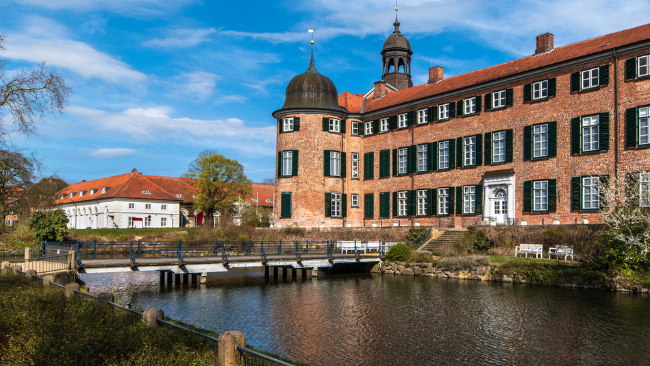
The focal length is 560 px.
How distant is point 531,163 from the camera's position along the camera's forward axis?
103 ft

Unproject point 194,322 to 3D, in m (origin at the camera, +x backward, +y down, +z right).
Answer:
(-16.24, 4.06, -3.70)

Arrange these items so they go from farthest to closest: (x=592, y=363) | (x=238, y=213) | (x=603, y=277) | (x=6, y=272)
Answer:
(x=238, y=213) → (x=603, y=277) → (x=6, y=272) → (x=592, y=363)

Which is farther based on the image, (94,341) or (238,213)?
(238,213)

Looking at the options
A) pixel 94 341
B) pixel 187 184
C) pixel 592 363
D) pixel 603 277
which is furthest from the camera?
pixel 187 184

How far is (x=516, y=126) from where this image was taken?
32884 mm

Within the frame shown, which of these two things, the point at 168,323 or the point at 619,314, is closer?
the point at 168,323

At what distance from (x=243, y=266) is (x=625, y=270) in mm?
17514

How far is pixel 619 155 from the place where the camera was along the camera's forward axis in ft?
89.7

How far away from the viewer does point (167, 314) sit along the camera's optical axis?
58.4 ft

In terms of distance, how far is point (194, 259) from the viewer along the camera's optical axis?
1070 inches

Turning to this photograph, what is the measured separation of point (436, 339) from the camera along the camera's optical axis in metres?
12.9

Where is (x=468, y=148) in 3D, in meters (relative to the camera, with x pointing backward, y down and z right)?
(-35.59, -2.14, 9.34)

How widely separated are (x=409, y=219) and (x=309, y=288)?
15332 mm

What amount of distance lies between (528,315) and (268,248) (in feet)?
73.2

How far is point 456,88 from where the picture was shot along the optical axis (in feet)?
121

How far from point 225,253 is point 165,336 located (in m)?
22.2

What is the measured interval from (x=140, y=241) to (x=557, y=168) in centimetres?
2270

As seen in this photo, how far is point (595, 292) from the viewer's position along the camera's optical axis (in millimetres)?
20679

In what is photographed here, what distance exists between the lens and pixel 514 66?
34954mm

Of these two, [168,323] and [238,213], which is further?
[238,213]

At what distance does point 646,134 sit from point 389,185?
60.9 ft

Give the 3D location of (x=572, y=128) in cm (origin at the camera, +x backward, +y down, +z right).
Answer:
(-2962, -290, 1346)
